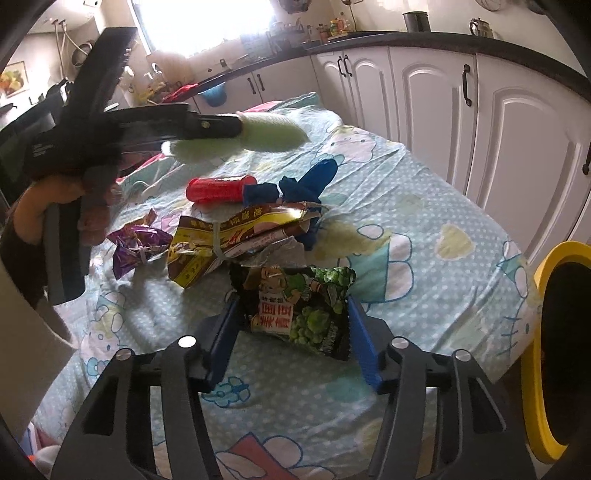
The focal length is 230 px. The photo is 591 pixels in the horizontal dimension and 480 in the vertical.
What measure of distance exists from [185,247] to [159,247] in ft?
0.23

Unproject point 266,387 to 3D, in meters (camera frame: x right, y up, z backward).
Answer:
(-0.015, -0.082, -0.108)

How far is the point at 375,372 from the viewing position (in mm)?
66

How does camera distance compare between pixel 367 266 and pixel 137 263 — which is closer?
pixel 367 266

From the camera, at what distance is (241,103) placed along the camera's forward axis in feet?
4.14

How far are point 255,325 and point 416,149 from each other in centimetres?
95.0

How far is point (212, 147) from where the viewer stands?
0.532 ft

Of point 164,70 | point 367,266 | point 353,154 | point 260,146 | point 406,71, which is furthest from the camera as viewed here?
point 164,70

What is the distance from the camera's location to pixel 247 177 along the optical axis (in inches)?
9.11

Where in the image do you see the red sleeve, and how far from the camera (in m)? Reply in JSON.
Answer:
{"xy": [218, 188], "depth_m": 0.237}

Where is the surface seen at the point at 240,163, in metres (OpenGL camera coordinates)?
(-0.077, 0.114, -0.308)

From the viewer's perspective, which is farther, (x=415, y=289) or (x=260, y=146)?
(x=260, y=146)

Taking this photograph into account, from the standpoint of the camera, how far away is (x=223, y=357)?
0.263ft

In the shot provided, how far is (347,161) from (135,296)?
0.27 m

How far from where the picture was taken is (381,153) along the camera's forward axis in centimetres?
23.4

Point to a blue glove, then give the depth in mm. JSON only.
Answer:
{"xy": [307, 184], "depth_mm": 176}

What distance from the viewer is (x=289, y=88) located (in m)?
1.28

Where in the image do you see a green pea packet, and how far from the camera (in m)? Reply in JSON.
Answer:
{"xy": [299, 306], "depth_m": 0.113}

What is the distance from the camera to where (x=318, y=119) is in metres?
0.35

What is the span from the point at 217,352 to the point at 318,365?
2.39 inches
